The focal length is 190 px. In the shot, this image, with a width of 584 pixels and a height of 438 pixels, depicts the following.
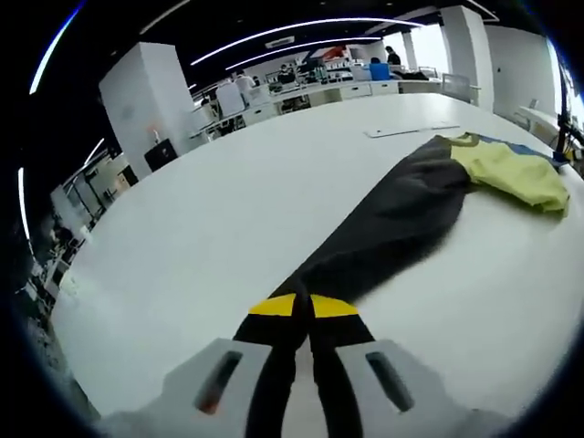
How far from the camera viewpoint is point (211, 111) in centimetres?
203.1

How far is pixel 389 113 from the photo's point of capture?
527mm

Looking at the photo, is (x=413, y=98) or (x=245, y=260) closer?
(x=245, y=260)

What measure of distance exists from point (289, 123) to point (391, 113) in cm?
38.6

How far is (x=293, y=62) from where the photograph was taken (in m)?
4.59

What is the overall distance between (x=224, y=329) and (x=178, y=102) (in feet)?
10.22

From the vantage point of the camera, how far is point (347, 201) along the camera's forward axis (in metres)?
0.26

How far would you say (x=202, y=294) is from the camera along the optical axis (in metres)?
0.20

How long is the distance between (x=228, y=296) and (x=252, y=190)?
0.756 feet

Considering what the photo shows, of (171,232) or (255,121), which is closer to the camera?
(171,232)

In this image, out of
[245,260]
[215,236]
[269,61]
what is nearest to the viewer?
[245,260]

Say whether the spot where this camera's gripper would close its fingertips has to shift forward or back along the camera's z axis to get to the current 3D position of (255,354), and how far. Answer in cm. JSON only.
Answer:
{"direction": "back", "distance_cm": 6.6}

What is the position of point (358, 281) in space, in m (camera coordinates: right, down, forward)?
(0.050, 0.057, 0.156)

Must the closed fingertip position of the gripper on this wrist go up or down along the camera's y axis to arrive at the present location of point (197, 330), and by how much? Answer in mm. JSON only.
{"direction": "down", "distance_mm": 76}

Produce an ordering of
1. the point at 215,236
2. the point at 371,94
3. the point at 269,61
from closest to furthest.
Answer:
the point at 215,236
the point at 371,94
the point at 269,61

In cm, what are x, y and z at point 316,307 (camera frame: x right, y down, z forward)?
(0.9, 5.2, 10.0)

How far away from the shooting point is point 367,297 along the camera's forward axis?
0.15 metres

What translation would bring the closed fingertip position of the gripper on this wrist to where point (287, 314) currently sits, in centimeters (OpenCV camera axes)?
(-0.4, 0.2, -3.0)

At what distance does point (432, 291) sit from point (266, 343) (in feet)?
0.48

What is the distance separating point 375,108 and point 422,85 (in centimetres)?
243.4

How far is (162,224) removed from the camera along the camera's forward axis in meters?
0.40

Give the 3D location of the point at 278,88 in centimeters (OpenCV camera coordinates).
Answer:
(-61.2, -359.1, 456.9)

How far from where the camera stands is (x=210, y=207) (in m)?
0.38

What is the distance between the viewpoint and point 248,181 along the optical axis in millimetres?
413

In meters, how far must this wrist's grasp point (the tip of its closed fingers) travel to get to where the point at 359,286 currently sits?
0.06

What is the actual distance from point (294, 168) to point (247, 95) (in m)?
2.07

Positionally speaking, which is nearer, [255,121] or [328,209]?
[328,209]
